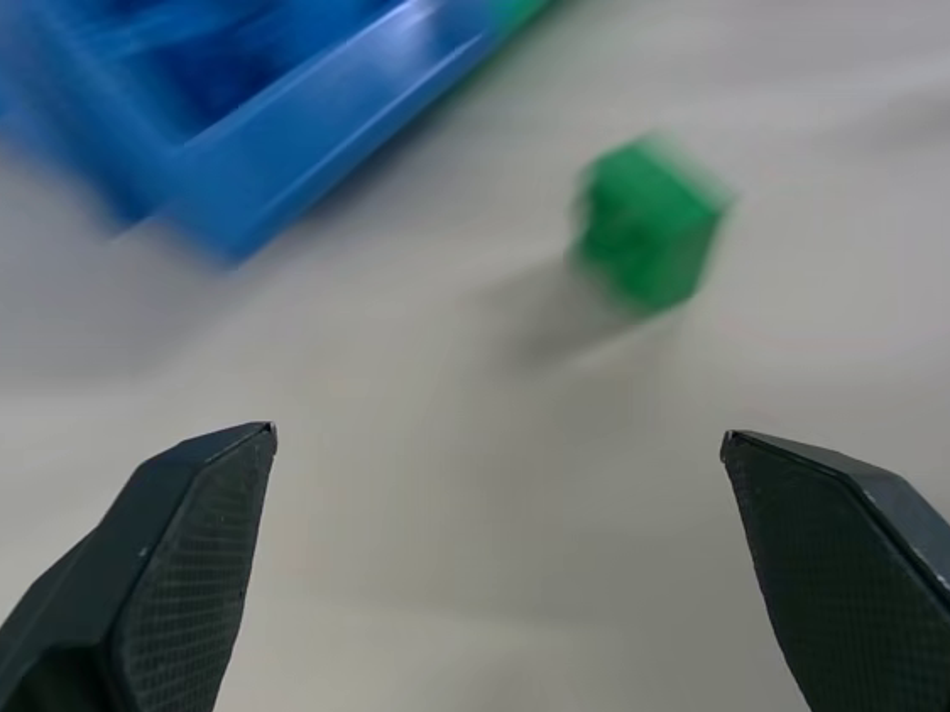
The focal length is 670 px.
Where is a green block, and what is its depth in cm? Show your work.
Location: (651, 207)
Endpoints: (583, 198), (710, 245)
Span in pixels = √((710 - 583)² + (245 - 198)²) = 135 px
Actual span ≈ 3.5 cm
Depth = focal length × actual span / span in pixels = 670 × 3.5 / 135 = 17.4 cm
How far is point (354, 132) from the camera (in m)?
0.17
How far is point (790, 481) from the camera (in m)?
0.08
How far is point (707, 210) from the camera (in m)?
0.16
